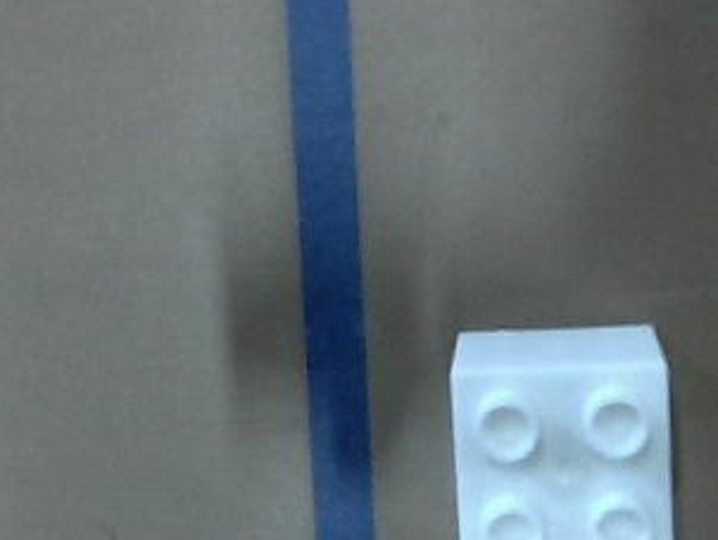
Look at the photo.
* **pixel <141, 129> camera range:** 7 inches
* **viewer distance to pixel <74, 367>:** 8 inches
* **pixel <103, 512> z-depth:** 8 inches
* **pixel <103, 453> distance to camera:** 8 inches
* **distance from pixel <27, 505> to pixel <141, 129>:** 3 inches
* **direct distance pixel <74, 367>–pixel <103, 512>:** 1 inch
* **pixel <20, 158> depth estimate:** 7 inches
